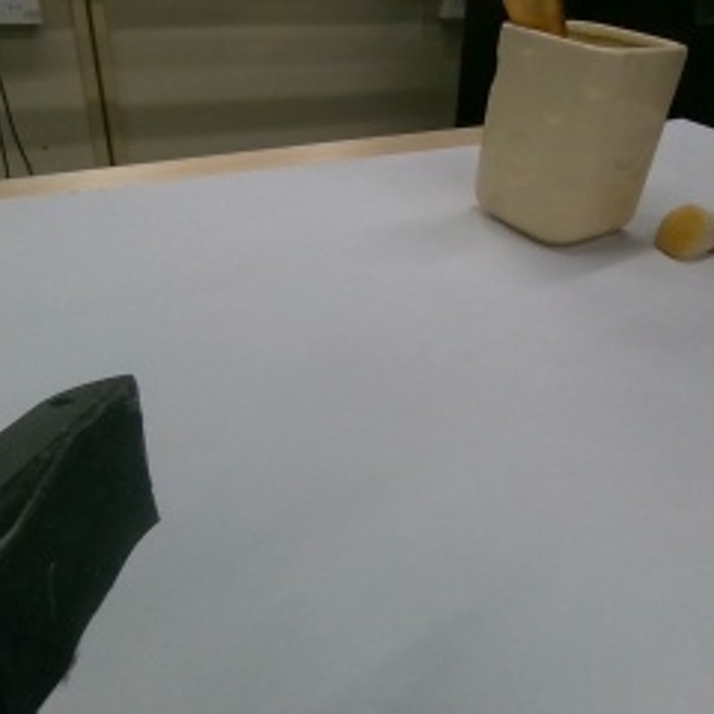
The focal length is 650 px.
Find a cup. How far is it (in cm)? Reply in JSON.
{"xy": [581, 90], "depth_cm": 32.3}
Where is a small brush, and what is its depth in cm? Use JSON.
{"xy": [697, 233], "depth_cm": 37.4}
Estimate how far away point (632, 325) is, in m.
0.314
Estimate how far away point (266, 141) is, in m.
1.635
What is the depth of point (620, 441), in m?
0.243
